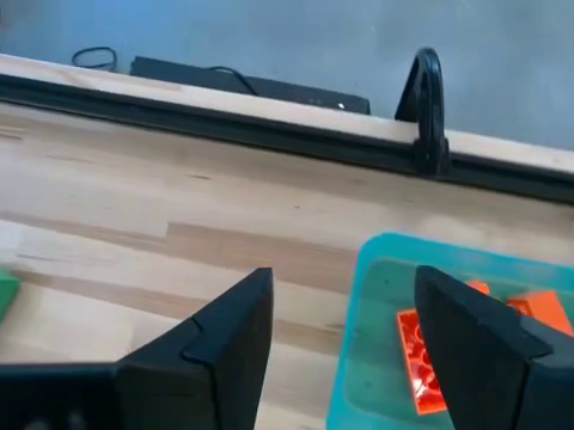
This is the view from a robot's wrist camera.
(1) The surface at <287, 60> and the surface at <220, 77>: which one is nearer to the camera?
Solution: surface at <220, 77>
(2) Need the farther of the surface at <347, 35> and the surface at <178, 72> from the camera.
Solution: surface at <347, 35>
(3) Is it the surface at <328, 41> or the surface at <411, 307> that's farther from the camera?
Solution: surface at <328, 41>
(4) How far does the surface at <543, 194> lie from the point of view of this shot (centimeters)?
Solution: 26.7
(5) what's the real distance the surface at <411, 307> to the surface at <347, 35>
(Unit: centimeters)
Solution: 121.1
